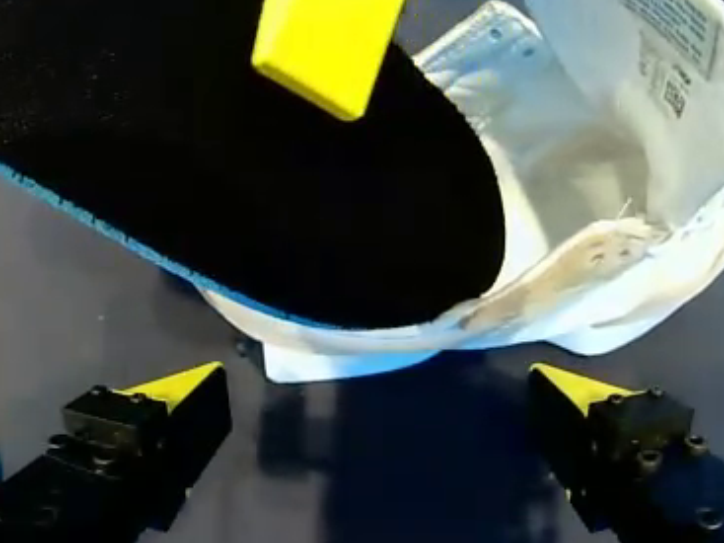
(1) Depth check: is the point at [164, 320] in front of the point at [594, 536] from the camera's point of view?
A) Yes B) No
Solution: B
(2) Depth check: is the point at [460, 520] in front of the raised insole @ [109, 107] from the camera's point of view?
A) No B) Yes
Solution: A
(3) Depth check: is the point at [689, 34] in front of the point at [515, 362] from the camera's point of view?
A) Yes B) No
Solution: A
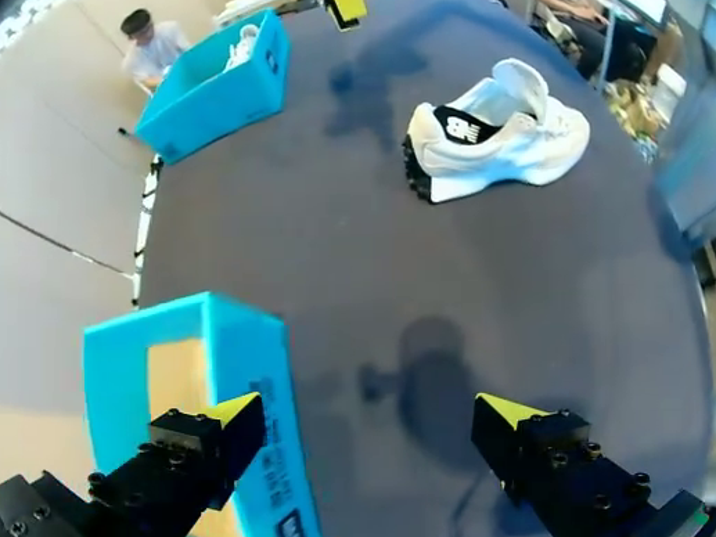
(4) Depth check: is the white sneaker @ [499, 137] in front of the point at [291, 253] from the camera's point of view?
A) No B) Yes
Solution: B
(5) Depth check: is the empty teal shoebox @ [255, 366] in front of the point at [500, 172] from the camera's point of view?
A) Yes B) No
Solution: A
(6) Depth check: is the point at [484, 116] in front of the point at [554, 348] from the camera's point of view?
A) No B) Yes
Solution: A
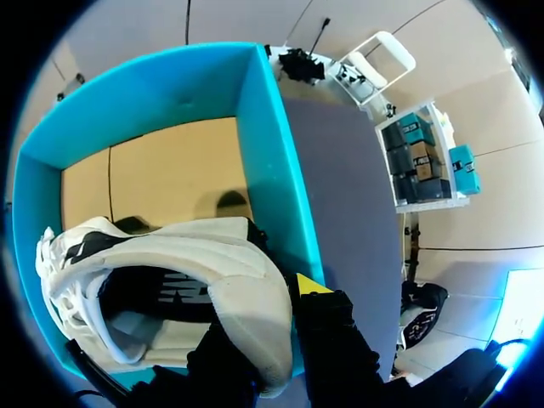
(7) Depth check: is the point at [358, 190] in front of the point at [225, 142] from the camera's point of view?
A) Yes B) No
Solution: B
(8) Depth check: is the point at [398, 149] in front of the point at [239, 112] from the camera's point of view?
A) Yes B) No
Solution: B
(9) Depth check: is the point at [382, 255] in front of the point at [427, 133] from the camera's point of view?
A) Yes B) No
Solution: A
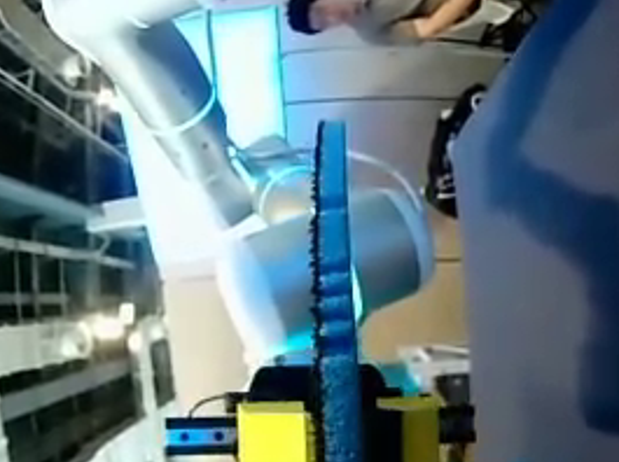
(10) Depth check: is the insole @ [335, 381] in front of the point at [360, 38] from the camera's point of view?
A) No B) Yes
Solution: B
(11) Depth check: is the point at [73, 136] in front of the point at [325, 64] from the camera's point of view?
A) Yes B) No
Solution: B
(12) Depth check: is the point at [209, 379] in front of the point at [592, 85] from the camera's point of view?
A) No B) Yes
Solution: A
